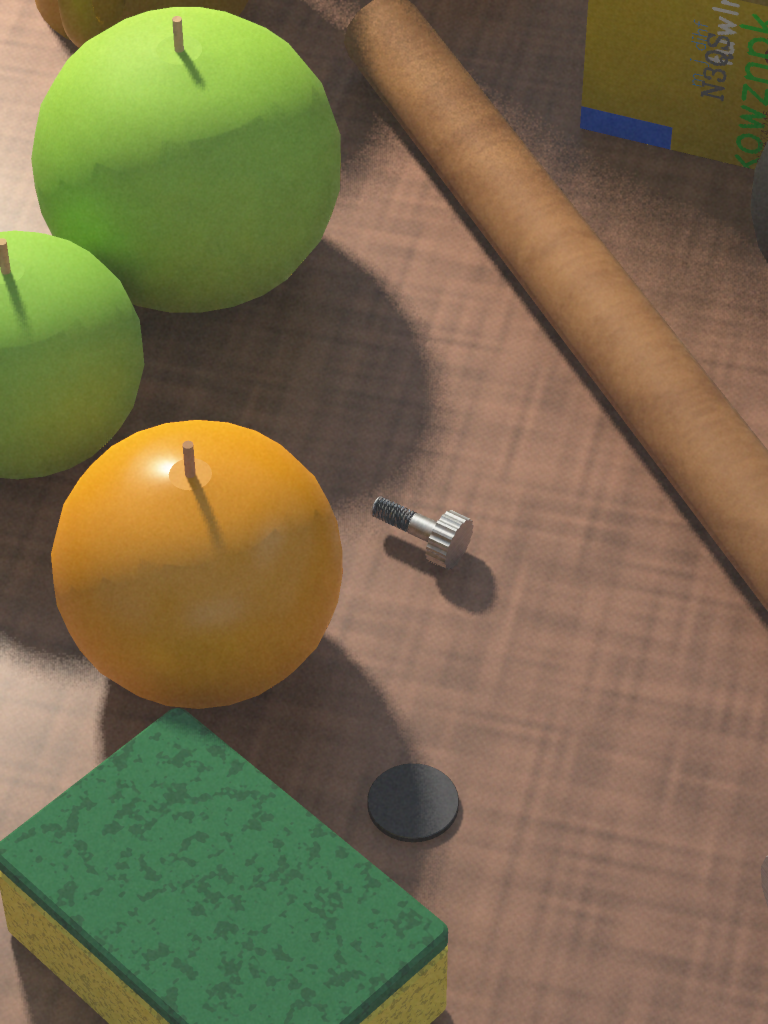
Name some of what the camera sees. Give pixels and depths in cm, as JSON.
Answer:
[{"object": "bolt", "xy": [438, 534], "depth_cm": 70.7}]

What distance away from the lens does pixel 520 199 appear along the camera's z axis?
0.772 m

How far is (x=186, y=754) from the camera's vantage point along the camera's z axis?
25.04 inches

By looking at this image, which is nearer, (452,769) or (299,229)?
(452,769)

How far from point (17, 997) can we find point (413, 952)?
0.316 feet

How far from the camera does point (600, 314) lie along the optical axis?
29.26 inches

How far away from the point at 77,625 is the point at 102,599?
0.014 metres

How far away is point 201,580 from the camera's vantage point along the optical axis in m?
0.641

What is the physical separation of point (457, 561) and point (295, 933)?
142 millimetres

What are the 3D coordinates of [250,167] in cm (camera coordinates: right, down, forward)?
(-3.5, -9.0, 72.5)

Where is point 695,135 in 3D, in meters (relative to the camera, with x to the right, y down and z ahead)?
(0.091, -0.110, 0.814)

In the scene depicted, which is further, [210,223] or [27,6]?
[27,6]

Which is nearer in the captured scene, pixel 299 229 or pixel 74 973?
pixel 74 973

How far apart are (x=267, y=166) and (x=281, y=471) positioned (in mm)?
106

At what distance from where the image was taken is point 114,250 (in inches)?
28.91

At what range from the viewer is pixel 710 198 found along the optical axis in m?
0.808

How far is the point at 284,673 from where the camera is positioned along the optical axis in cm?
66.6

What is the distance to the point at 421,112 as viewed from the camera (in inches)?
31.61
